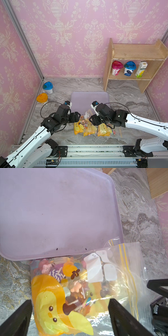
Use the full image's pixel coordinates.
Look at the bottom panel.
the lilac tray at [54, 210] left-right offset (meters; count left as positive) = 0.043
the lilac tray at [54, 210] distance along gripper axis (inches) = 7.9
